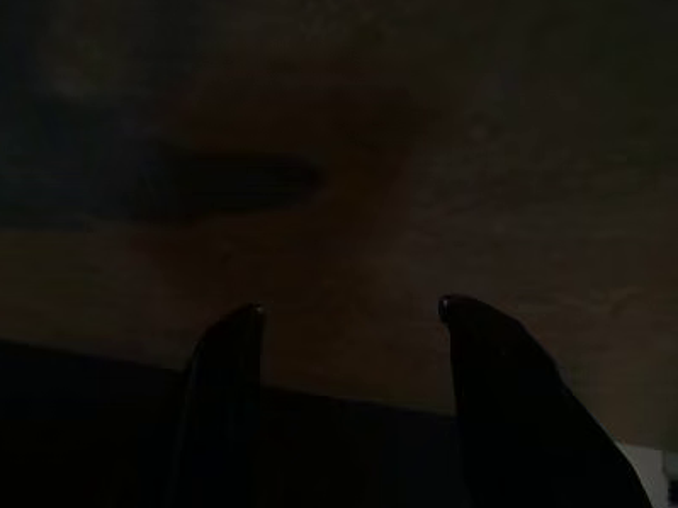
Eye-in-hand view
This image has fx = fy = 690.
(1) Is the spot at (578, 223) less than 11 inches from the camera? Answer yes or no.
Solution: yes
(2) Which has the lower depth value, the spot at (252, 276) or the spot at (439, 220)? Tell me briefly.
Solution: That would be the spot at (439, 220).
(3) How far from the camera would you say the spot at (174, 238) is in inches? Tell me briefly.
Solution: About 6.8 inches from the camera.
(4) Guess how far the spot at (517, 201) is from the lens. In inches, please. Tell me briefly.
Solution: That's 5.2 inches.
(5) From where the camera sits, does the spot at (469, 129) lie nearer than the spot at (510, 31)? Answer yes or no.
Solution: no
(6) How far is the spot at (510, 31) to the spot at (174, 238) in inches? Tell me briefly.
Solution: About 4.4 inches.
(7) I want to know how far the spot at (439, 220) is from the spot at (578, 223). In inches, please. Tell me briefly.
Solution: About 1.1 inches.
